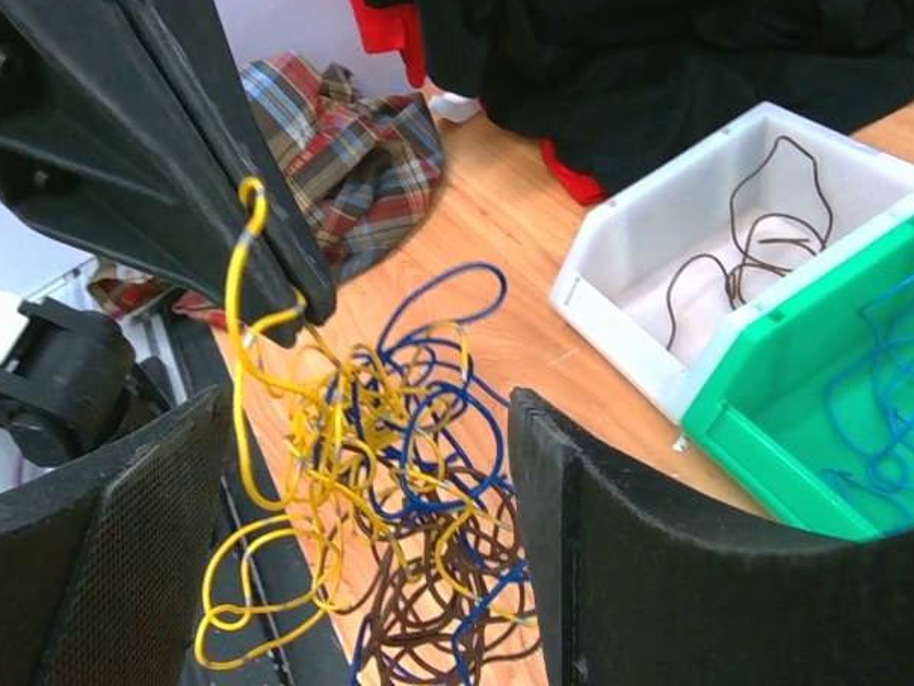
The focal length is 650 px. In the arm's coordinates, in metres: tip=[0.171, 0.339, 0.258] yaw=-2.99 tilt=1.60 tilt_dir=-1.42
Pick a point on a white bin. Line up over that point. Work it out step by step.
White bin: at (662, 224)
Spot straight below the gripper: (533, 673)
Error right in the image ≈ 0.124 m
Error up in the image ≈ 0.245 m
Image right, in the arm's axes = (cos(yaw), sin(yaw)) = (cos(-2.99), sin(-2.99)) = (-0.989, -0.151)
Image up, in the arm's axes = (-sin(yaw), cos(yaw)) = (0.151, -0.989)
Move = error right × image right + error up × image up = 0.124 × (-0.989, -0.151) + 0.245 × (0.151, -0.989) = (-0.086, -0.261) m
Goal = tip + move = (0.171, 0.339) + (-0.086, -0.261) = (0.085, 0.078) m
Distance to move = √((-0.086)² + (-0.261)²) = 0.275 m
Lined up already (within 0.02 m)? 0.275 ≥ 0.02, so no
